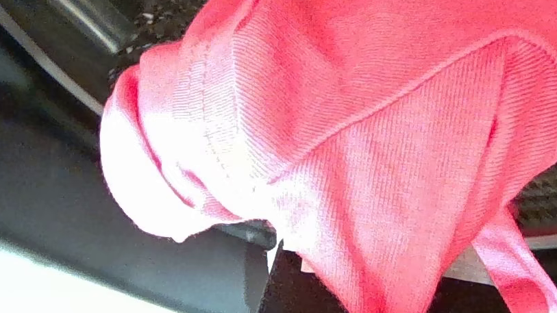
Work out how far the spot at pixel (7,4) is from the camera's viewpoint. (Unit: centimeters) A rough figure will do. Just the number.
27
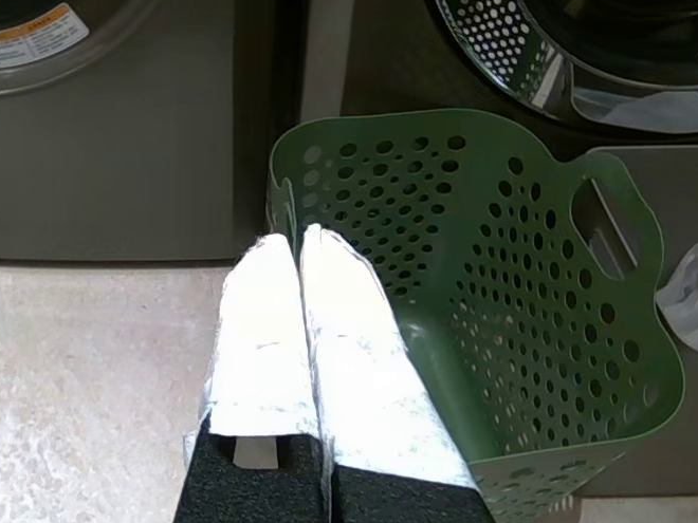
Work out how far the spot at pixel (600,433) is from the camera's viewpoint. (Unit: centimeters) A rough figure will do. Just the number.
64
